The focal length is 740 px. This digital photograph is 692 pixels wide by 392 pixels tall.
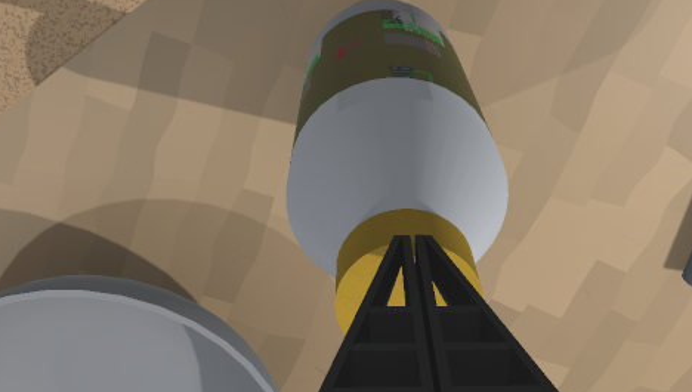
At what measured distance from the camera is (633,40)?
27.1cm

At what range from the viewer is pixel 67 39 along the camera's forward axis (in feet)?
0.67

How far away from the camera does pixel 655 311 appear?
0.33m

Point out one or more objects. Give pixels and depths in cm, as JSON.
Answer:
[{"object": "bottle", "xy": [389, 151], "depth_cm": 16.8}]

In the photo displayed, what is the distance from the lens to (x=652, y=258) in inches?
12.44

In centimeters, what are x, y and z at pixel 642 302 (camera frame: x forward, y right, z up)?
(32.7, 12.9, -4.6)

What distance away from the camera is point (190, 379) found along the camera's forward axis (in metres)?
0.34

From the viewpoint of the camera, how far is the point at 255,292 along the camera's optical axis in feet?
1.07

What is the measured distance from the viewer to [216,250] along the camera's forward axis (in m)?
0.32

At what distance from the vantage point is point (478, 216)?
17.2cm
